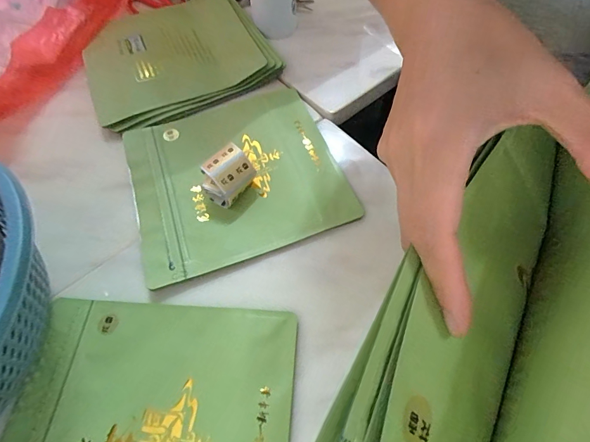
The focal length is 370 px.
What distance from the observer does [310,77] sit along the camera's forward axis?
21.17 inches

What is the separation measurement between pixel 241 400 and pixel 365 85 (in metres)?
0.415

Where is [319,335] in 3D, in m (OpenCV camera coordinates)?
(0.023, 0.107, 0.357)

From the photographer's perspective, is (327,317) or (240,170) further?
(240,170)

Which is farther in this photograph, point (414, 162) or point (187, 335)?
point (187, 335)

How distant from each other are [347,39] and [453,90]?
505 millimetres

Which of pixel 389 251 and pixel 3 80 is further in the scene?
pixel 3 80

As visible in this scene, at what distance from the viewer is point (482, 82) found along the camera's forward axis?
5.67 inches

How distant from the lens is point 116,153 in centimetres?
50.1

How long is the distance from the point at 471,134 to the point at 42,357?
392 mm

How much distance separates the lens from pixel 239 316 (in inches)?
14.37

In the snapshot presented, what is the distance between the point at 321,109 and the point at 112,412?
1.321 ft

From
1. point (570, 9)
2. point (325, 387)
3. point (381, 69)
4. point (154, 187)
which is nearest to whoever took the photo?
point (570, 9)

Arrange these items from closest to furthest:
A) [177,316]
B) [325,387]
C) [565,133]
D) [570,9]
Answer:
[565,133] < [570,9] < [325,387] < [177,316]

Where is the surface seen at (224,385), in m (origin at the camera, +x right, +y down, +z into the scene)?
(-0.061, 0.141, 0.336)

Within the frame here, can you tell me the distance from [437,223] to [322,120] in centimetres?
37.2

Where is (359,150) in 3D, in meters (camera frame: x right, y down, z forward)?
(0.083, -0.091, 0.469)

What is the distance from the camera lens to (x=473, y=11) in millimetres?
159

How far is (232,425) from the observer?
318 mm

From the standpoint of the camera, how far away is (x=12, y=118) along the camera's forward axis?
1.684 feet

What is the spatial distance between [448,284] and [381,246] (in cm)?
25.1

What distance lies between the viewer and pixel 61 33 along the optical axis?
0.549 m

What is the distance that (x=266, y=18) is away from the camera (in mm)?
540
